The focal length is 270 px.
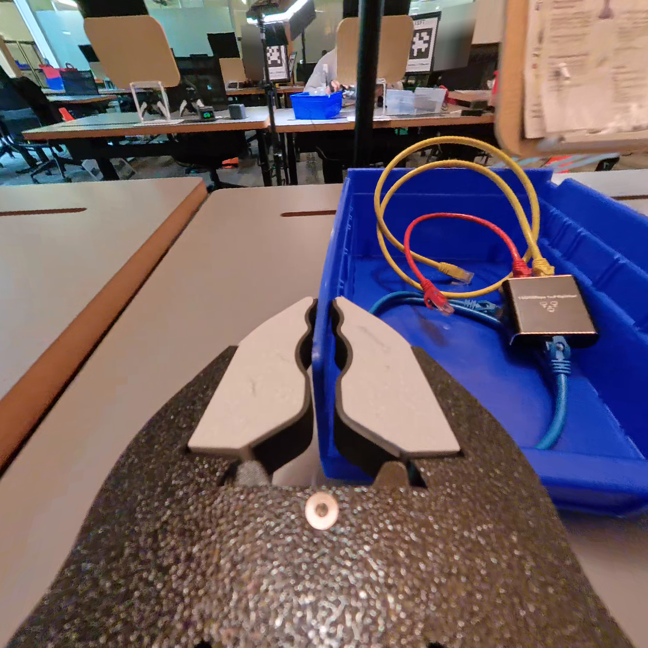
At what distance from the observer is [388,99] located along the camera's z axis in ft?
5.303

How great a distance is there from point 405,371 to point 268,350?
0.147 feet

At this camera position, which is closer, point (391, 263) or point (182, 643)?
point (182, 643)

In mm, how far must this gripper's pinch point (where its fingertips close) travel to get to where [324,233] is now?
305

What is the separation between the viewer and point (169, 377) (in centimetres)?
22.5

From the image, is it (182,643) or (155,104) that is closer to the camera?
(182,643)

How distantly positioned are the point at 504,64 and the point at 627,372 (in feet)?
1.369

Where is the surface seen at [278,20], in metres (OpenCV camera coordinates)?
(-0.188, -1.255, 1.124)

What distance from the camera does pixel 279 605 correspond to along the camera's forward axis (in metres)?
0.039

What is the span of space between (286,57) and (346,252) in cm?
260.8

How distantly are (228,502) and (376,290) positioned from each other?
26.9cm

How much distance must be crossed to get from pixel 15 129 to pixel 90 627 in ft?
16.138

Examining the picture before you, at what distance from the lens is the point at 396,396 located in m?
0.076

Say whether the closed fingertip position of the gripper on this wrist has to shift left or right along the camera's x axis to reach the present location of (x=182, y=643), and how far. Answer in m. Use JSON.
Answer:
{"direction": "left", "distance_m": 0.018}

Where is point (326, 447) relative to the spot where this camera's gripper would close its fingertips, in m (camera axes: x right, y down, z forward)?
(0.002, 0.074, -0.005)

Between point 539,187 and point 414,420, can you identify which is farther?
point 539,187

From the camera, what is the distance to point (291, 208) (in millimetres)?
498

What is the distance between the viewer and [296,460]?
17.4cm

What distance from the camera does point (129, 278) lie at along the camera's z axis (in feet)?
1.036

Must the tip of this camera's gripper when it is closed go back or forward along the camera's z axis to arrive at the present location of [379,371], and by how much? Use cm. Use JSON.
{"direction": "back", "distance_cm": 5.9}

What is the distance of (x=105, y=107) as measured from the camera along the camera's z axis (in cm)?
358.5

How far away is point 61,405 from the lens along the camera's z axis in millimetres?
207

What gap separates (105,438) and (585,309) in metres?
0.356

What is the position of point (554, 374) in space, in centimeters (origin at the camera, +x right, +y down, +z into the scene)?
(16.5, 3.6, 19.4)

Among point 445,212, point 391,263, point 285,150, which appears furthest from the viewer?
point 285,150

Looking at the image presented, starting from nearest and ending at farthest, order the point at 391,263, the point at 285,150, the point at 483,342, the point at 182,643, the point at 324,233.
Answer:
the point at 182,643, the point at 483,342, the point at 391,263, the point at 324,233, the point at 285,150

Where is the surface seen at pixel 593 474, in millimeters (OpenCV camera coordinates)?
(114, 64, 115)
